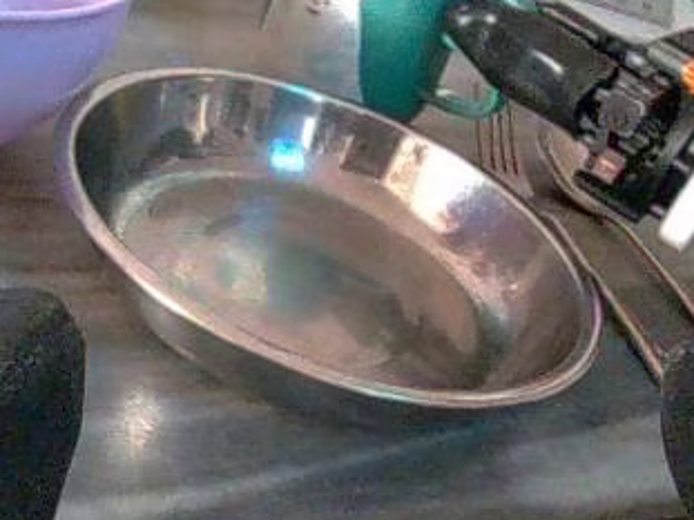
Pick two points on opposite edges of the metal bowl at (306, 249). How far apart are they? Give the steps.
Real size ≈ 14.5 cm
Endpoints: (58, 143), (585, 369)
Apparent size = √((585 - 58)² + (369 - 143)²) = 573 px
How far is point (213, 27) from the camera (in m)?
0.420
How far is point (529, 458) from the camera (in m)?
0.255
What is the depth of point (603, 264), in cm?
36.5
